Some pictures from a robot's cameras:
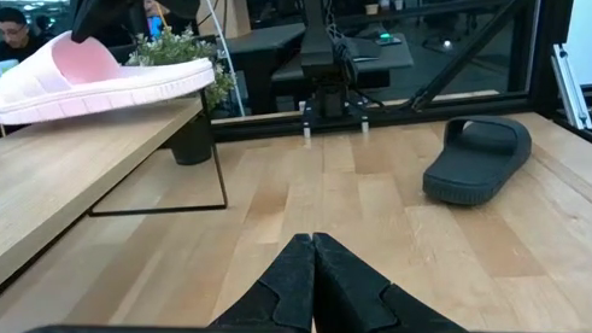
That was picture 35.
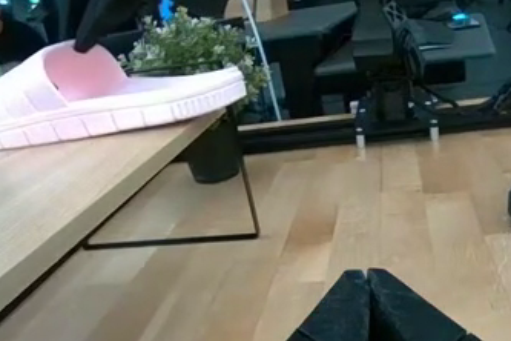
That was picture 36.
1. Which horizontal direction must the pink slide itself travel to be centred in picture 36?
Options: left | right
right
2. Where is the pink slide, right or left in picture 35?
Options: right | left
left
